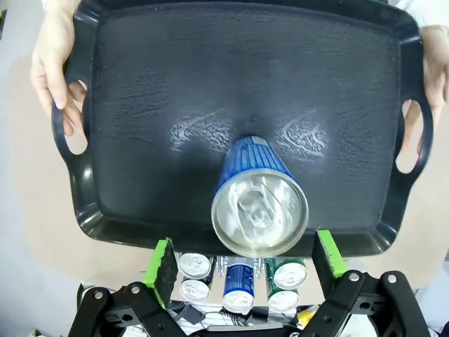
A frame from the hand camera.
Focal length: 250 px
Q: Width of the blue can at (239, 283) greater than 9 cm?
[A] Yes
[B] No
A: [B]
